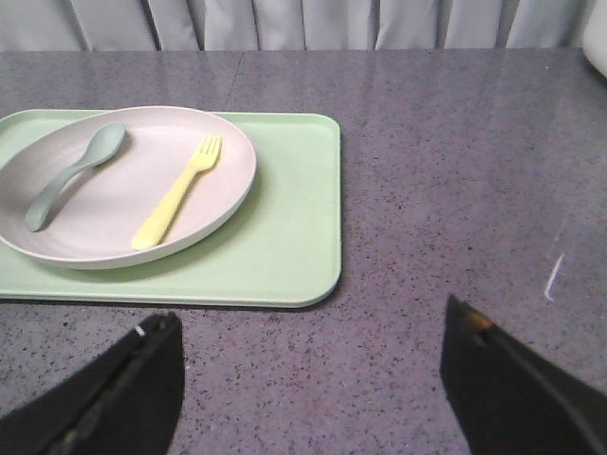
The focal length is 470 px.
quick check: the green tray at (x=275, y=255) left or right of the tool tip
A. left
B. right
A
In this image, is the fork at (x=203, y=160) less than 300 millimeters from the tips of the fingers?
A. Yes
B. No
B
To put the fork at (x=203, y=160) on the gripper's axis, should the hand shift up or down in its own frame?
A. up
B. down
B
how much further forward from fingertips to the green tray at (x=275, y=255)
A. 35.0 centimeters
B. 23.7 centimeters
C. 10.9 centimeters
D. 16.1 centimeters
B
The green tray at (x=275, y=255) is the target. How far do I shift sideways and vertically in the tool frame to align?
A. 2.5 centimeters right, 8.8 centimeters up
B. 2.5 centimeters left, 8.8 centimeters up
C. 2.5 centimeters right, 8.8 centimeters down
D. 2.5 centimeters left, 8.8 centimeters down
D
